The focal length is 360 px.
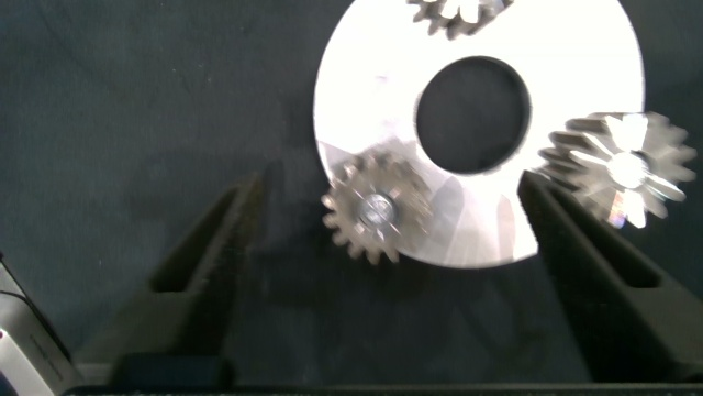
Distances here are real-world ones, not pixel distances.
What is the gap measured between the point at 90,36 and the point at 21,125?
59 mm

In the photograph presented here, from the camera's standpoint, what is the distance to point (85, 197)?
0.183 metres

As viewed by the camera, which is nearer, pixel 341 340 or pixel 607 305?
pixel 607 305

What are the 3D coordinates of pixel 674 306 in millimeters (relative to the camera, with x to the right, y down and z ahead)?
(65, 22, 72)

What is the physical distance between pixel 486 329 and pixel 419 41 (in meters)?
0.145

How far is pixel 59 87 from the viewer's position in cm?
17.1

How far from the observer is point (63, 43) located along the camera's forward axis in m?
0.166

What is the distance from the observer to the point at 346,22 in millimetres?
152

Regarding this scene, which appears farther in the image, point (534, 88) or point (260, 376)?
point (260, 376)

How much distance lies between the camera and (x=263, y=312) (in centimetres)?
19.1

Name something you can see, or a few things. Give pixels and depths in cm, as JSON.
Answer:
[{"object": "larger gear", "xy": [621, 166], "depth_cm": 13.6}]

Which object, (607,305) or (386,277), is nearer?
(607,305)

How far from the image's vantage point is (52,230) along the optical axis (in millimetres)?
189

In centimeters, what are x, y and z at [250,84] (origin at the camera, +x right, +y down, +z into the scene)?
(-4.9, -5.3, 16.5)

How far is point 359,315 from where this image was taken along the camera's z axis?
0.616 ft

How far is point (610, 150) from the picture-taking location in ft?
0.443

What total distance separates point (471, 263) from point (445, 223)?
25 mm

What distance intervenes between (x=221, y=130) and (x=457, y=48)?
11.4 centimetres
